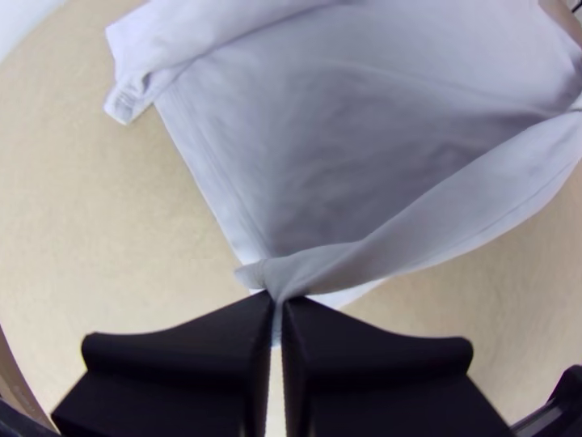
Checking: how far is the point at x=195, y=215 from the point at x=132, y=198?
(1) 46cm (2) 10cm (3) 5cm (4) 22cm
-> (3) 5cm
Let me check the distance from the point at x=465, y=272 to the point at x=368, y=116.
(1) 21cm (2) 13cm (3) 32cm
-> (2) 13cm
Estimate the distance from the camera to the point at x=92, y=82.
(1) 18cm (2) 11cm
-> (1) 18cm
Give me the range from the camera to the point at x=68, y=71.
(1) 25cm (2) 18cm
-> (2) 18cm
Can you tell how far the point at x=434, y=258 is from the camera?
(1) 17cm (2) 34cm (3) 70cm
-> (1) 17cm
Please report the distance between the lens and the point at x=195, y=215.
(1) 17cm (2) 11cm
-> (1) 17cm
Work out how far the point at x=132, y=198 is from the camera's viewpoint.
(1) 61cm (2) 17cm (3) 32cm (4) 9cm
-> (2) 17cm
